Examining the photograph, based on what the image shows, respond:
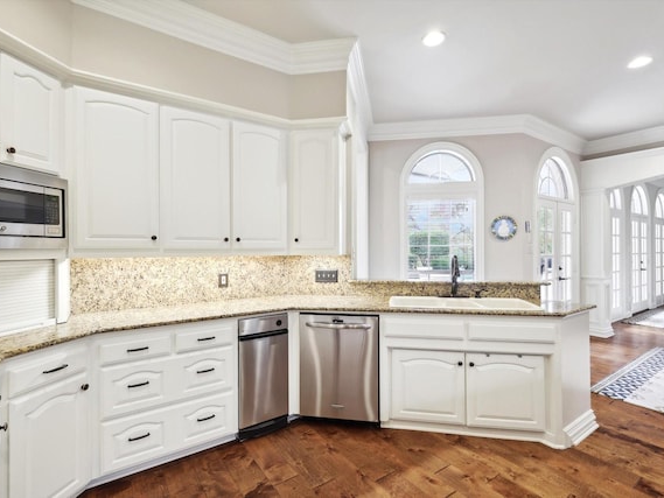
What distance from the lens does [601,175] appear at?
524cm

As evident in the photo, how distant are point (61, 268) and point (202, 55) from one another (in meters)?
1.72

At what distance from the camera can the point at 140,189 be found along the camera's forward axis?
2.28 meters

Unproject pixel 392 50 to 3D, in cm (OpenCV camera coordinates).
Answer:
(51, -166, 297)

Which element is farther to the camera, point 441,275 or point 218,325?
point 441,275

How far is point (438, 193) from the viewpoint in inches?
187

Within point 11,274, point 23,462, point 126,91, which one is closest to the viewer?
point 23,462

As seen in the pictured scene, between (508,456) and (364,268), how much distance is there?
2.63 meters

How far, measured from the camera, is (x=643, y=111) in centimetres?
424

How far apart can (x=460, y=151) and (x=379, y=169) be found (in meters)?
1.07

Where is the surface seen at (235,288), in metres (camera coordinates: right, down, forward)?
(-0.79, 0.32, 2.92)

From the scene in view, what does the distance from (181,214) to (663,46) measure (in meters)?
4.05

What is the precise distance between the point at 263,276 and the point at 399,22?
2.23 meters

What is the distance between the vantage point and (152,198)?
2315mm

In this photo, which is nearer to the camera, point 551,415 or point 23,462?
point 23,462

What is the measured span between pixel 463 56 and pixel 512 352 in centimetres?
247

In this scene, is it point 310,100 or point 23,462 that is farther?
point 310,100

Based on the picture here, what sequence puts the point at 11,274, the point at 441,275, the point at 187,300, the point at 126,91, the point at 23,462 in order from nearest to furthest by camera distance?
1. the point at 23,462
2. the point at 11,274
3. the point at 126,91
4. the point at 187,300
5. the point at 441,275

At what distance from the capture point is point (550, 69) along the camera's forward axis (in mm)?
3296

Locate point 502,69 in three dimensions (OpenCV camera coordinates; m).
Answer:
(1.59, -1.67, 3.29)

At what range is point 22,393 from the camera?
155 cm

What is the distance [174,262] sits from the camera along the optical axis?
8.70 ft

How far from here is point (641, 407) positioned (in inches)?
113
